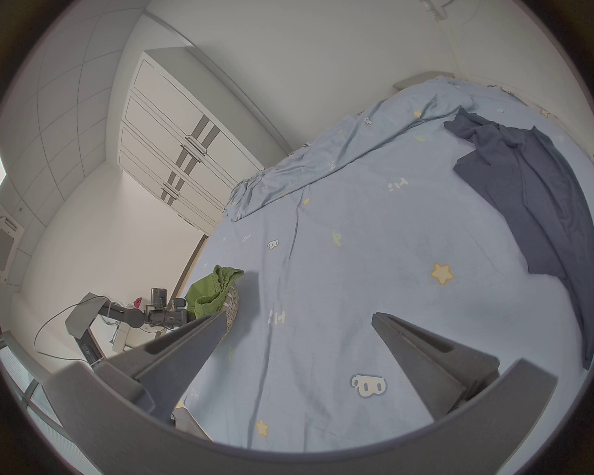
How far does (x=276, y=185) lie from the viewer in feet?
2.489

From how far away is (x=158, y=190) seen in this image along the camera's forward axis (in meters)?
1.634

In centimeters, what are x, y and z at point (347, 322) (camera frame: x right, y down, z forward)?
(8.6, 14.4, 24.5)

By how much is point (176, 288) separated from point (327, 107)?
3.798 m

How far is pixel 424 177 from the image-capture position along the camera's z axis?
0.298 metres

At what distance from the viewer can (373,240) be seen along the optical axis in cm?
30.7

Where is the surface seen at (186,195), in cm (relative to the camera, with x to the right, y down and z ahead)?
(-131.1, -50.5, 164.7)

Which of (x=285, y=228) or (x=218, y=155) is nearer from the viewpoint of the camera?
(x=285, y=228)

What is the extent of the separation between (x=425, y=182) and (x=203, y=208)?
209.7cm

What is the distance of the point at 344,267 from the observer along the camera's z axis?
1.032 ft

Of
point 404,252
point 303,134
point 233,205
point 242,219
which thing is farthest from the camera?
point 303,134

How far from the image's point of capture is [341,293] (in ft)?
0.934

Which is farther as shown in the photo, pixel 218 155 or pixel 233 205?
pixel 218 155

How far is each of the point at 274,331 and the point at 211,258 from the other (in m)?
0.718

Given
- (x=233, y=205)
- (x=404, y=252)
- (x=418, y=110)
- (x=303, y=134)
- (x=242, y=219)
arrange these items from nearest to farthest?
(x=404, y=252) → (x=418, y=110) → (x=242, y=219) → (x=233, y=205) → (x=303, y=134)

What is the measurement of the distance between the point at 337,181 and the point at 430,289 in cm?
43.0

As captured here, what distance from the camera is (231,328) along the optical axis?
0.408 m

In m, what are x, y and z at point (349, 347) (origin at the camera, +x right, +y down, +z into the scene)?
(0.084, 0.174, 0.216)

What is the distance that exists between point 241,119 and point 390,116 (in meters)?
1.232

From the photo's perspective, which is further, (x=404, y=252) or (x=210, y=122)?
(x=210, y=122)

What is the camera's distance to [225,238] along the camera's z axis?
0.908 meters

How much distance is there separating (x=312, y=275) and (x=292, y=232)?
18.6 cm

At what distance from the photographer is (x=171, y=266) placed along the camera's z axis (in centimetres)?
265.3
